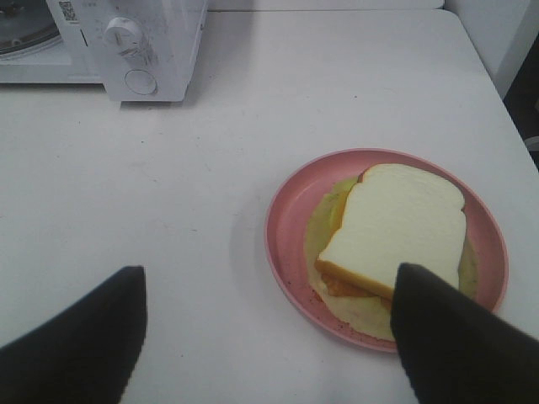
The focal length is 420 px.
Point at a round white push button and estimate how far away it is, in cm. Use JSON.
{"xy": [141, 82], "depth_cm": 49.8}
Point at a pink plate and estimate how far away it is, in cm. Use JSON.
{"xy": [301, 191], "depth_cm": 43.1}
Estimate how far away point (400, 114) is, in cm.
52.7
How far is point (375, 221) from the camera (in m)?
0.362
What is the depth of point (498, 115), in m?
0.523
